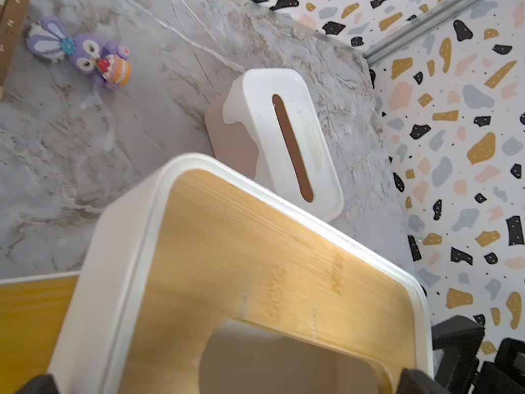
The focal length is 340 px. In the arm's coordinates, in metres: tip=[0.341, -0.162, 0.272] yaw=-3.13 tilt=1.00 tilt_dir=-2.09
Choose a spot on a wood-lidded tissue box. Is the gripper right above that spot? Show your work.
Wood-lidded tissue box: pixel (251, 260)
Where the gripper would land: (40, 350)
Gap right in the image ~ 0.014 m
Gap up in the image ~ 0.036 m
Image right, in the arm's axes = (cos(yaw), sin(yaw)) = (cos(-3.13), sin(-3.13)) = (-1.000, -0.012)
Image up, in the arm's axes = (-sin(yaw), cos(yaw)) = (0.012, -1.000)
Move = gap right * image right + gap up * image up = 0.014 * (-1.000, -0.012) + 0.036 * (0.012, -1.000) = (-0.014, -0.036) m
New position = tip + move = (0.341, -0.162) + (-0.014, -0.036) = (0.327, -0.198) m
Distance to move = sqrt((-0.014)**2 + (-0.036)**2) = 0.039 m
Lined up (within 0.02 m)? 0.039 >= 0.02, so no
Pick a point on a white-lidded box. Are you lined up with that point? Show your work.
White-lidded box: pixel (281, 142)
Where the gripper would land: (40, 350)
Gap right in the image ~ 0.208 m
Gap up in the image ~ 0.209 m
Image right, in the arm's axes = (cos(yaw), sin(yaw)) = (cos(-3.13), sin(-3.13)) = (-1.000, -0.012)
Image up, in the arm's axes = (-sin(yaw), cos(yaw)) = (0.012, -1.000)
Move = gap right * image right + gap up * image up = 0.208 * (-1.000, -0.012) + 0.209 * (0.012, -1.000) = (-0.205, -0.211) m
New position = tip + move = (0.341, -0.162) + (-0.205, -0.211) = (0.136, -0.373) m
Distance to move = sqrt((-0.205)**2 + (-0.211)**2) = 0.294 m
Lined up (within 0.02 m)? 0.294 >= 0.02, so no
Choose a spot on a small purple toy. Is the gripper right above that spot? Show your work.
Small purple toy: pixel (80, 52)
Where the gripper would land: (40, 350)
Gap right in the image ~ -0.012 m (measured parallel to the ground, though from here the point appears right of the landing spot)
Gap up in the image ~ 0.254 m
Image right, in the arm's axes = (cos(yaw), sin(yaw)) = (cos(-3.13), sin(-3.13)) = (-1.000, -0.012)
Image up, in the arm's axes = (-sin(yaw), cos(yaw)) = (0.012, -1.000)
Move = gap right * image right + gap up * image up = -0.012 * (-1.000, -0.012) + 0.254 * (0.012, -1.000) = (0.015, -0.254) m
New position = tip + move = (0.341, -0.162) + (0.015, -0.254) = (0.356, -0.416) m
Distance to move = sqrt(0.015**2 + (-0.254)**2) = 0.254 m
Lined up (within 0.02 m)? 0.254 >= 0.02, so no
